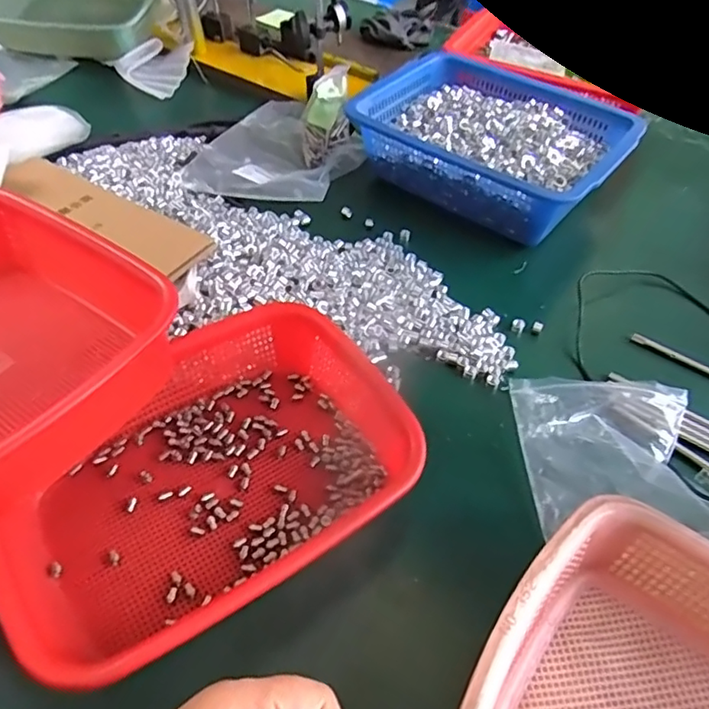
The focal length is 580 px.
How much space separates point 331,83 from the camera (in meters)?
0.768

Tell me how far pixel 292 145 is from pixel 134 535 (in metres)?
0.568

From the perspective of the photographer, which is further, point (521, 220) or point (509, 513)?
point (521, 220)

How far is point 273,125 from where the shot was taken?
0.818m

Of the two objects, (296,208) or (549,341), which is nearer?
(549,341)

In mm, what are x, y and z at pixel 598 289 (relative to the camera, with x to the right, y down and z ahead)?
(279, -74, 660)

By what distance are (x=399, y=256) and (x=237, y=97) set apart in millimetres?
501

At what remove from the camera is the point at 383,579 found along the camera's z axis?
0.432m

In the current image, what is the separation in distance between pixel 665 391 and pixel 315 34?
2.139 feet

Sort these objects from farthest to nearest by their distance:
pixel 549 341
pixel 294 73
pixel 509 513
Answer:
pixel 294 73
pixel 549 341
pixel 509 513

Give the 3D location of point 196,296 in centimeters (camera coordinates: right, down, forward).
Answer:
(-15.6, -5.7, 57.1)

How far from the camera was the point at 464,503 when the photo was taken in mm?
465

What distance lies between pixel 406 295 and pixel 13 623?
0.435 metres

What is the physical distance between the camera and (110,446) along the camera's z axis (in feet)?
1.558

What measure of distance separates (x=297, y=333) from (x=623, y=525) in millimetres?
292

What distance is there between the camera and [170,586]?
408mm

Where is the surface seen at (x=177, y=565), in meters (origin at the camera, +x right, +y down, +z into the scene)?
(-0.128, 0.152, 0.416)

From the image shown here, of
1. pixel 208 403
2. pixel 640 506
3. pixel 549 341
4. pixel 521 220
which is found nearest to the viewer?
pixel 640 506

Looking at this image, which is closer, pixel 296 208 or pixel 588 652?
pixel 588 652

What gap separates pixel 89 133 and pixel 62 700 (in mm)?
711

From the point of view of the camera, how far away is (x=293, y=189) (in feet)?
2.306

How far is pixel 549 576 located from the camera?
352 mm

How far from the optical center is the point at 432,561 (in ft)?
1.433
